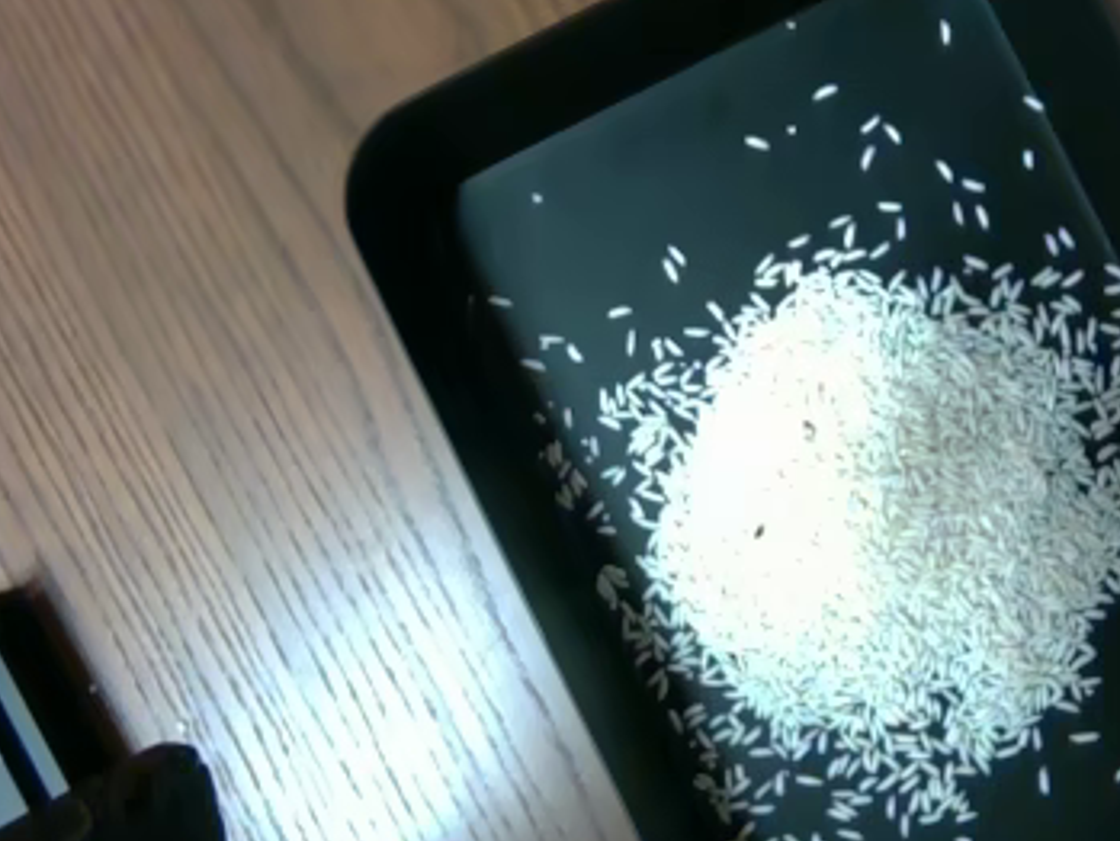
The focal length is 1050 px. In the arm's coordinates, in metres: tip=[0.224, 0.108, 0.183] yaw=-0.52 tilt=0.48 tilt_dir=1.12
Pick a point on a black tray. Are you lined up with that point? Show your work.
Black tray: at (524, 203)
Spot straight below the gripper: (720, 567)
Offset right in the image ≈ -0.055 m
Offset up in the image ≈ 0.100 m
Image right, in the arm's axes = (cos(yaw), sin(yaw)) = (cos(-0.52), sin(-0.52)) = (0.868, -0.497)
Image up, in the arm's axes = (-sin(yaw), cos(yaw)) = (0.497, 0.868)
Move = offset right × image right + offset up × image up = -0.055 × (0.868, -0.497) + 0.100 × (0.497, 0.868) = (0.002, 0.114) m
Target = tip + move = (0.224, 0.108) + (0.002, 0.114) = (0.226, 0.222) m
Distance to move = √(0.002² + 0.114²) = 0.114 m
Lined up (within 0.02 m)? 0.114 ≥ 0.02, so no
